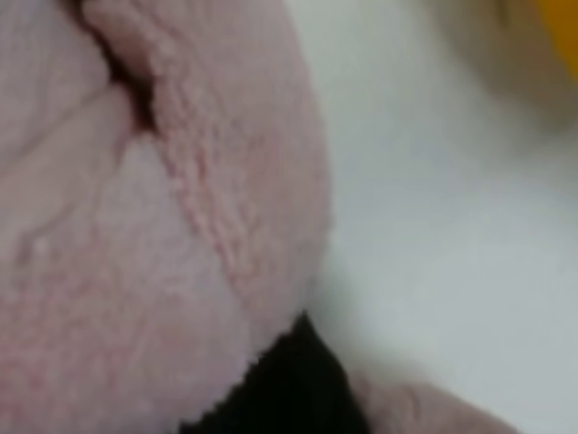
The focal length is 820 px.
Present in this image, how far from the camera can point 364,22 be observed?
0.440 feet

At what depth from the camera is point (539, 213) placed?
14.3cm

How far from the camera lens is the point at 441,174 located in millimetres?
138

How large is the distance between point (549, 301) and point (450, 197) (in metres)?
0.027

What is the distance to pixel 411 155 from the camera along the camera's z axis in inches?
5.39

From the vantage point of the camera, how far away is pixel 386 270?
141 mm

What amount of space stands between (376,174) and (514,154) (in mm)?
24

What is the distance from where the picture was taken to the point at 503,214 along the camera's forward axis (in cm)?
14.2

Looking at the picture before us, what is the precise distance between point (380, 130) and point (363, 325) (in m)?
0.034

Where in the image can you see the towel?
(31, 262)

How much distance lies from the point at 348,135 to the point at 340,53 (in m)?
0.013

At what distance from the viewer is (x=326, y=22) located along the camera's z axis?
133 mm

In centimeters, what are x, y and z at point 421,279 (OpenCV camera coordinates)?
(2.3, 1.1, 14.2)

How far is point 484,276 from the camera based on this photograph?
14.3 centimetres

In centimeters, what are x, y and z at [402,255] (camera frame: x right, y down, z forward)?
(1.9, 0.7, 14.0)
